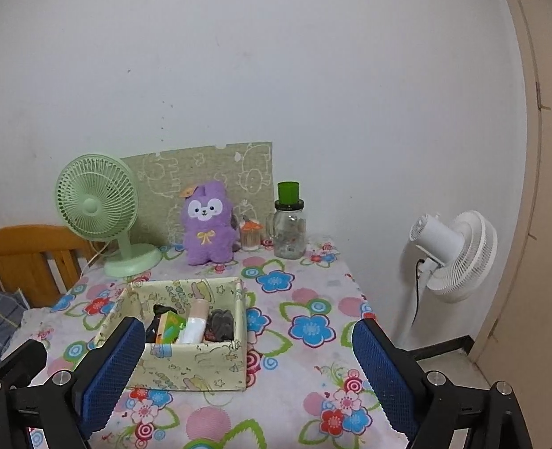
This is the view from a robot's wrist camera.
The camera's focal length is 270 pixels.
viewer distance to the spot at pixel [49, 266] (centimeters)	76.5
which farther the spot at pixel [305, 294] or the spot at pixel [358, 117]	spot at pixel [358, 117]
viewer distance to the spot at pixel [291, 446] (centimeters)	24.0
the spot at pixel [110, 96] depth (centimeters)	62.1
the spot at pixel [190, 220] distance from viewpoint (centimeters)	67.3
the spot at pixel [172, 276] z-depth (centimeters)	61.0
